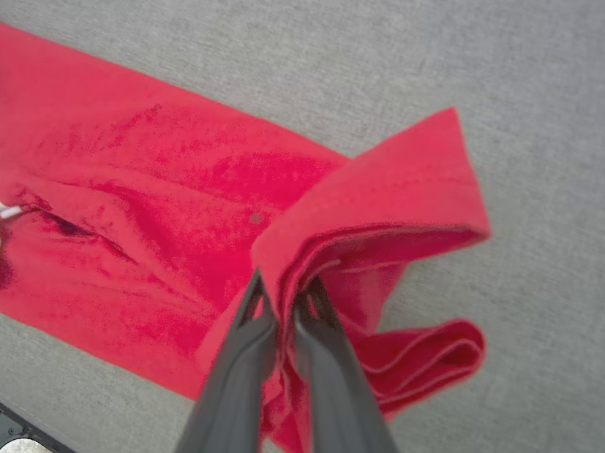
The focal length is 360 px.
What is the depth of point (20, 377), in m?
0.210
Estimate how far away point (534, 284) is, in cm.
15.7
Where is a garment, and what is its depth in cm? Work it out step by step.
Position in the image: (61, 183)
Endpoints: (137, 373), (201, 97)
Size in the image = √((201 - 137)² + (373 - 97)²) = 283 px
Real size ≈ 14.9 cm
Distance from the camera = focal length · real size / size in the image = 360 · 14.9 / 283 = 19.0 cm
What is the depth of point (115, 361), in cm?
18.8
